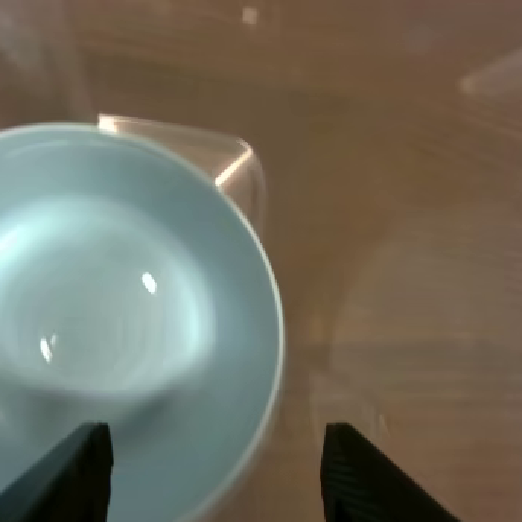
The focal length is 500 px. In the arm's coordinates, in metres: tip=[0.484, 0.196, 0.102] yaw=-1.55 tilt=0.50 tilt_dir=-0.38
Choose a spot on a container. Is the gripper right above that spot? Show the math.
Container: at (402, 122)
Where the gripper would land: (153, 367)
Error right in the picture: about 0.112 m
Error up in the picture: about 0.107 m
Picture right, in the arm's axes = (cos(yaw), sin(yaw)) = (cos(-1.55), sin(-1.55)) = (0.021, -1.000)
Picture up, in the arm's axes = (-sin(yaw), cos(yaw)) = (1.000, 0.021)
Move = error right * picture right + error up * picture up = 0.112 * (0.021, -1.000) + 0.107 * (1.000, 0.021) = (0.109, -0.110) m
New position = tip + move = (0.484, 0.196) + (0.109, -0.110) = (0.593, 0.086) m
Length of the move = sqrt(0.109^2 + (-0.110)^2) = 0.155 m
Lined up (within 0.02 m)? 0.155 >= 0.02, so no
